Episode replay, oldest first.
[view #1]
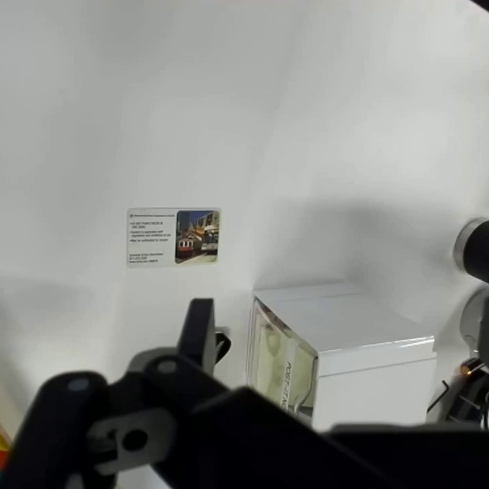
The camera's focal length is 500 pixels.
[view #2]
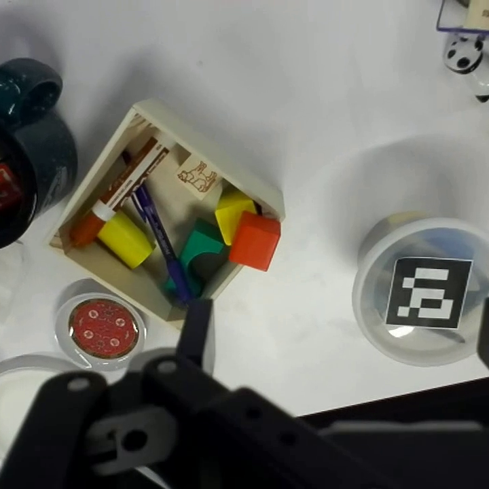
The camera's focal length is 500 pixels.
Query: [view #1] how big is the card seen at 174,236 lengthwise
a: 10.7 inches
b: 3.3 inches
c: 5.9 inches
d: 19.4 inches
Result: b
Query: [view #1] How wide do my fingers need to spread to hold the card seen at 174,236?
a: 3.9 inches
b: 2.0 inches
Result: b
